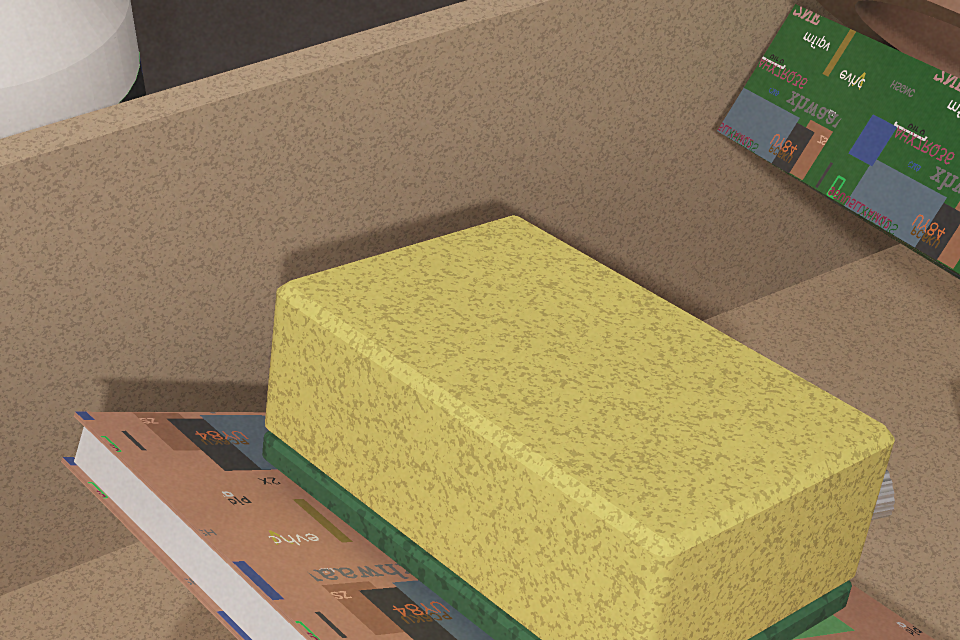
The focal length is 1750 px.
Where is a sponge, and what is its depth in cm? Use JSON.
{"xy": [567, 445], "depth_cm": 28.7}
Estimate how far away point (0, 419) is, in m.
0.380
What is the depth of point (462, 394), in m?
0.296
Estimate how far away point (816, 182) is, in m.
0.395
